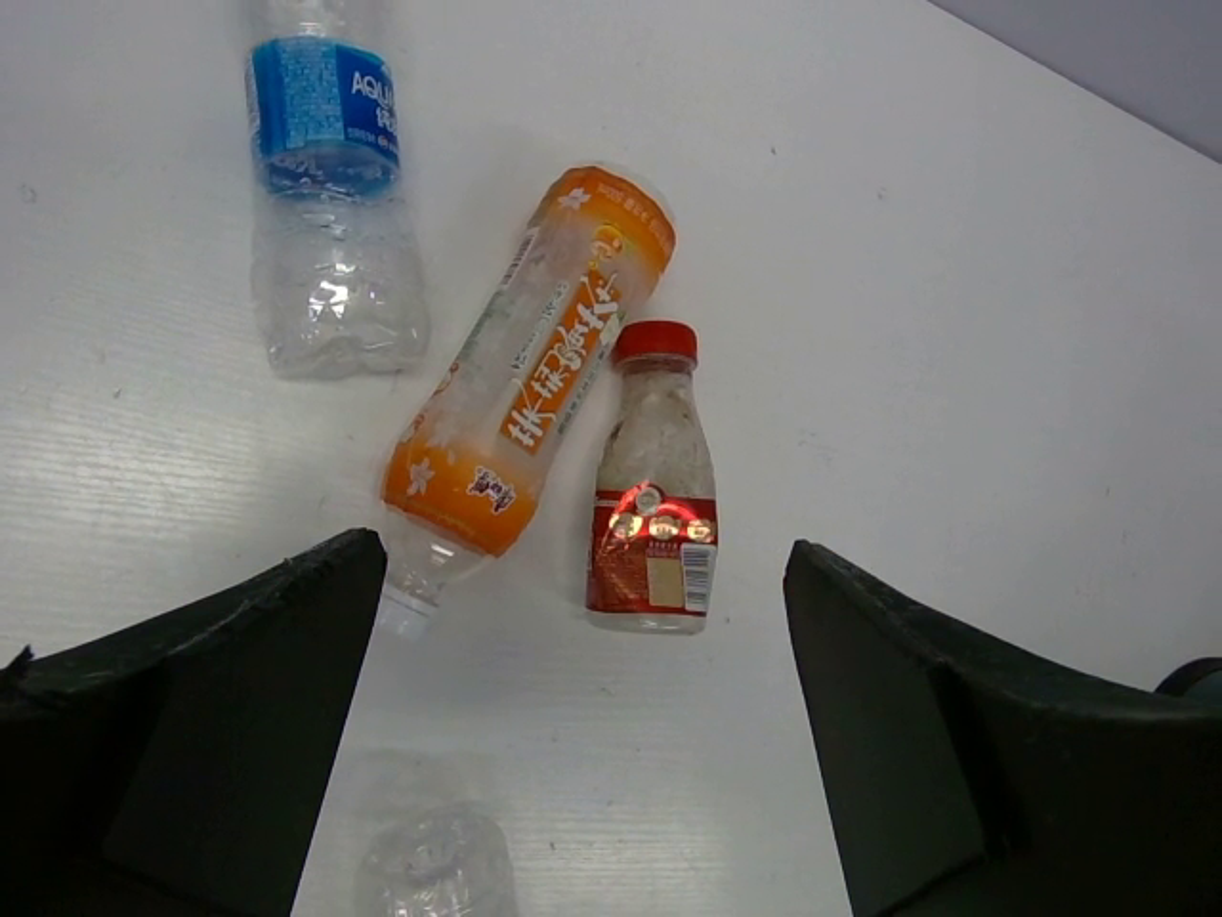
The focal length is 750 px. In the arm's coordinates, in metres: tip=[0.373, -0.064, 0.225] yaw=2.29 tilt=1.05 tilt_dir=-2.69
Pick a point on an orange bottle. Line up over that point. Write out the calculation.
Orange bottle: at (468, 467)
Where the gripper would land: (425, 547)
Gap right in the picture ≈ 0.012 m
Gap up in the picture ≈ 0.031 m
Picture right, in the arm's axes = (cos(yaw), sin(yaw)) = (cos(2.29), sin(2.29)) = (-0.659, 0.752)
Picture up, in the arm's axes = (-sin(yaw), cos(yaw)) = (-0.752, -0.659)
Move = gap right * picture right + gap up * picture up = 0.012 * (-0.659, 0.752) + 0.031 * (-0.752, -0.659) = (-0.031, -0.011) m
New position = tip + move = (0.373, -0.064) + (-0.031, -0.011) = (0.342, -0.075) m
Distance to move = sqrt((-0.031)^2 + (-0.011)^2) = 0.033 m
Already lined up (within 0.02 m)? 0.033 >= 0.02, so no
